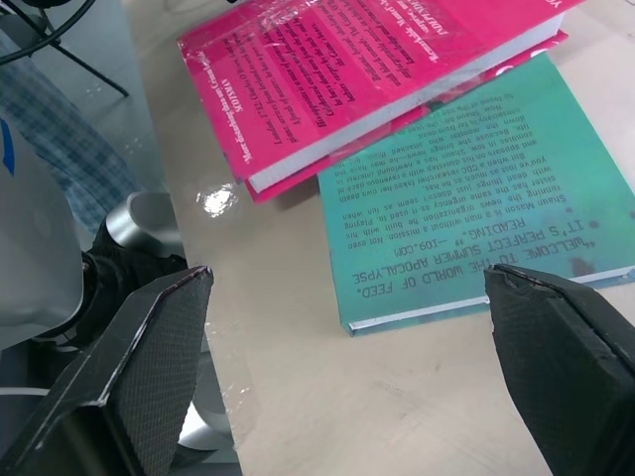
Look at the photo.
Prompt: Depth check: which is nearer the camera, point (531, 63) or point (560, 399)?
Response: It's point (560, 399).

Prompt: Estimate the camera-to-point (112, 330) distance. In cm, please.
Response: Around 6.8 cm.

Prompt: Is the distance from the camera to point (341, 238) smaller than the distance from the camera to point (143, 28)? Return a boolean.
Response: true

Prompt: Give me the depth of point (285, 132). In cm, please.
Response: I'd say 22.5 cm.

